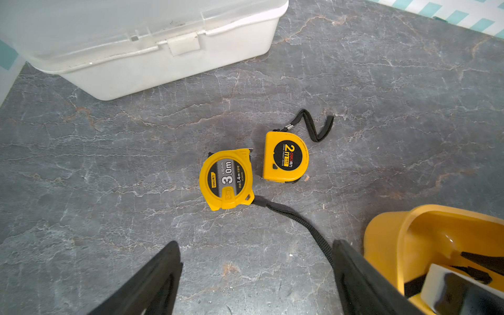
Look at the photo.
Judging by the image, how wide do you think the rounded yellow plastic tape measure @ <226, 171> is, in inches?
Around 2.2 in
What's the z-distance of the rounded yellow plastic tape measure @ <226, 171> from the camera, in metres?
Around 0.191 m
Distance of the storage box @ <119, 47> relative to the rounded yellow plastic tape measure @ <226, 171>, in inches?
Around 5.8 in
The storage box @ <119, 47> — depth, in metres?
Around 0.163 m
